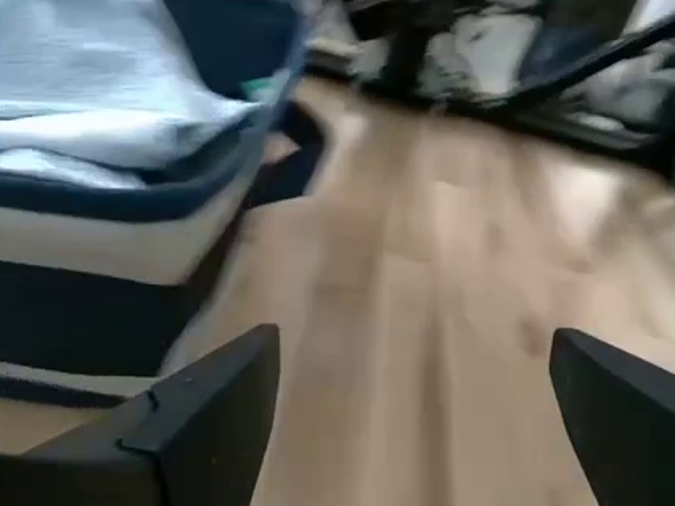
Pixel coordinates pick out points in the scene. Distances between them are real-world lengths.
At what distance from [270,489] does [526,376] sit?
6.79 inches

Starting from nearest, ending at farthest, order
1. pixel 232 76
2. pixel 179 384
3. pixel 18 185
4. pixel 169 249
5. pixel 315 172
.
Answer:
pixel 179 384 → pixel 18 185 → pixel 169 249 → pixel 315 172 → pixel 232 76

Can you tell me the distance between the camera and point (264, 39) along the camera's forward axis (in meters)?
0.37

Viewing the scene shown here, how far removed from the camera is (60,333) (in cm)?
19.4

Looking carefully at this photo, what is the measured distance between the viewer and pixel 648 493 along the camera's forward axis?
0.237 ft

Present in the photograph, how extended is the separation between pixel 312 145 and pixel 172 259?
137 mm

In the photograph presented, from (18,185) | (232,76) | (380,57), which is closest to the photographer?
(18,185)

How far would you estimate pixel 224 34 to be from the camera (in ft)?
1.24

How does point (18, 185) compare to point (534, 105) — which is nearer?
point (18, 185)

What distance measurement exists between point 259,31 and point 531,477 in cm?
33.2

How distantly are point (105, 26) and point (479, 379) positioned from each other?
0.26 meters

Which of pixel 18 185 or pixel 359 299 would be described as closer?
pixel 18 185

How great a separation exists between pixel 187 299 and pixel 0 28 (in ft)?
0.37

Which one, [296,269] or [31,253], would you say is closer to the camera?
[31,253]

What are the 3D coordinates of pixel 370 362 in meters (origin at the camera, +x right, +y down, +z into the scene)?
(0.019, 0.063, 0.296)

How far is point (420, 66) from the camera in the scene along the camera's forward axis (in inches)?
25.68

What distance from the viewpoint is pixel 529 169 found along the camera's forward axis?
22.78 inches

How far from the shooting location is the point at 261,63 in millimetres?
379

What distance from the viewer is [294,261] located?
353 millimetres

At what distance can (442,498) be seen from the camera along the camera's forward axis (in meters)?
0.24

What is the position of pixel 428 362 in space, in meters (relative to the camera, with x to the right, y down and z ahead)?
(0.054, 0.065, 0.305)

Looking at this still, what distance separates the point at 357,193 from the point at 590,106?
48.6cm

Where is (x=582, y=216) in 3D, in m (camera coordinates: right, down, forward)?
(0.249, -0.038, 0.514)
